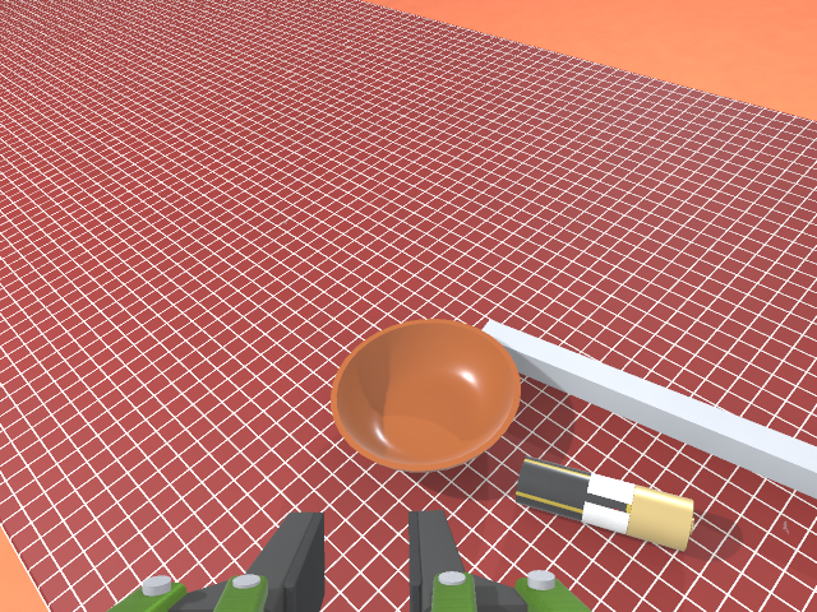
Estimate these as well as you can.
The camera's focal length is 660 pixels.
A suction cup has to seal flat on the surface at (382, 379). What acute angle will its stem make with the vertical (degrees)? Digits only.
41
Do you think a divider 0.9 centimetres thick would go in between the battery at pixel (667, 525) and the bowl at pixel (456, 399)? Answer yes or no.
Yes.
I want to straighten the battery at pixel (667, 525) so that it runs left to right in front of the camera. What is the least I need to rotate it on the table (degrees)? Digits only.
22
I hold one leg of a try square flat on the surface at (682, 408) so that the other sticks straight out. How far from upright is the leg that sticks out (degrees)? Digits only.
0
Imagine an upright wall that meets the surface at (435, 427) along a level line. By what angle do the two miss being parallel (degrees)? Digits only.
90
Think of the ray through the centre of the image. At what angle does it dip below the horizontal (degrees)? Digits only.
44
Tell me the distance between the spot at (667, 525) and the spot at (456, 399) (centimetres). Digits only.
11.5
